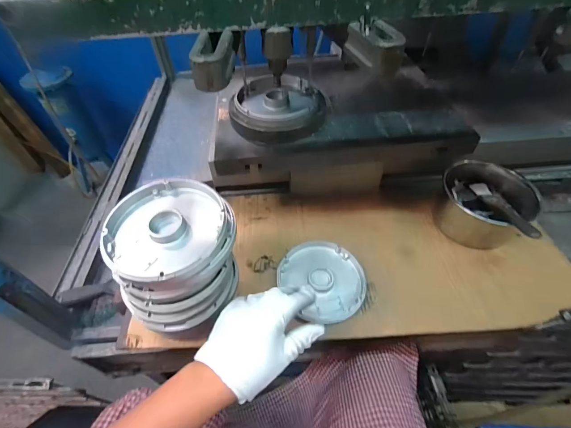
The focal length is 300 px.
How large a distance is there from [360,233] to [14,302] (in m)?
0.576

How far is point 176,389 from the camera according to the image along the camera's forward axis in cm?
29.1

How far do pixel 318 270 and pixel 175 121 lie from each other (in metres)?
0.845

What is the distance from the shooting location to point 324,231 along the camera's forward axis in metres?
0.595

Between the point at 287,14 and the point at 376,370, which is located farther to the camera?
the point at 376,370

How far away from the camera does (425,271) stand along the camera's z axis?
0.538 m

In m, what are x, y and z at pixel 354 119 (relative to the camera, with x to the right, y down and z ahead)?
(0.117, -0.163, 0.519)

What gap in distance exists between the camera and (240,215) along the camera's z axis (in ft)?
2.002

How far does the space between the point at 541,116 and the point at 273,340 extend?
45.78 inches

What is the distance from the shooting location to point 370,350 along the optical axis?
1.933 ft

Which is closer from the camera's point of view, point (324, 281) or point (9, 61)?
point (324, 281)

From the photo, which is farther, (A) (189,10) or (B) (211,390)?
(B) (211,390)

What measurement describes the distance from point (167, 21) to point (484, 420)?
113.9 centimetres

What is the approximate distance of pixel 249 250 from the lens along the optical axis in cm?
56.4

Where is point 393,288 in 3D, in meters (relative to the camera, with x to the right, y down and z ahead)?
(0.182, 0.125, 0.533)

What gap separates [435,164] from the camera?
21.05 inches

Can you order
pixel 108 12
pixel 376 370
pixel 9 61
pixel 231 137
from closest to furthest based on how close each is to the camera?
pixel 108 12 < pixel 231 137 < pixel 376 370 < pixel 9 61

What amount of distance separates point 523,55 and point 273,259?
3.504ft

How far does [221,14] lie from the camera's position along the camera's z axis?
0.253 metres

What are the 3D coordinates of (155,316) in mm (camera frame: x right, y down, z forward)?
(-156, 122, 365)

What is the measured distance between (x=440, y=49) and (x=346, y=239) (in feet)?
2.439

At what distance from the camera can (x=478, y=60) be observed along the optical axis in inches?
40.87

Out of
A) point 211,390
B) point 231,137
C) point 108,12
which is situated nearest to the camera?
point 108,12
